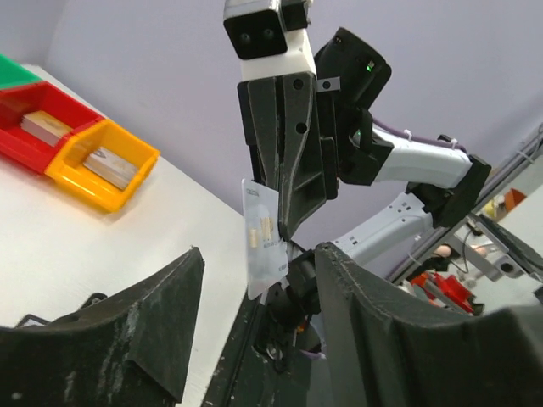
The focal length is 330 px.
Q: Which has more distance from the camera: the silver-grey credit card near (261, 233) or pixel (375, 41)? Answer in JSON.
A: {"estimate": "pixel (375, 41)"}
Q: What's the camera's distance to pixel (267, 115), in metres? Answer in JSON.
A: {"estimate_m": 0.243}
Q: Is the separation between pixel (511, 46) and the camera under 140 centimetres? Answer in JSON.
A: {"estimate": true}
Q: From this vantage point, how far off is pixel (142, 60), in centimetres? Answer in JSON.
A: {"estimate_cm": 79.0}
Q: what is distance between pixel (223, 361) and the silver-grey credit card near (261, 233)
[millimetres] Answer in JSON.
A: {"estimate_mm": 378}
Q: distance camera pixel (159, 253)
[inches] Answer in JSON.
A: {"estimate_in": 22.4}
